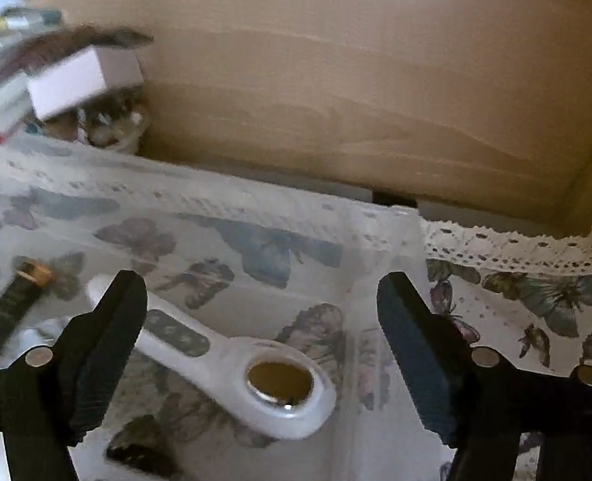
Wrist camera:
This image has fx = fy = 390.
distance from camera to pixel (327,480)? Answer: 16.9 cm
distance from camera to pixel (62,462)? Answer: 5.1 cm
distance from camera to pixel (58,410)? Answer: 6.4 cm
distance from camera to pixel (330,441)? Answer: 18.5 cm
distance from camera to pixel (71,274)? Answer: 22.1 cm
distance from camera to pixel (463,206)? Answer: 35.9 cm
